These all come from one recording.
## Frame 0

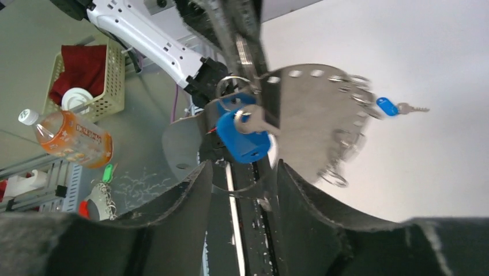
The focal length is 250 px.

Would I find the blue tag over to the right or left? right
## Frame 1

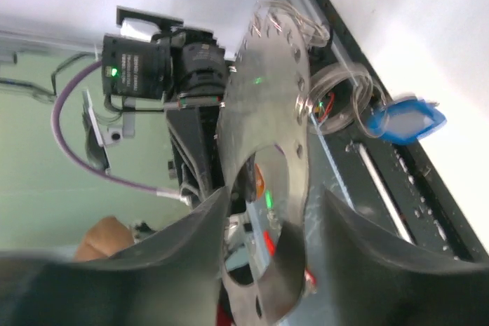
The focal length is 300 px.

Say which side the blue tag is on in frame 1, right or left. right
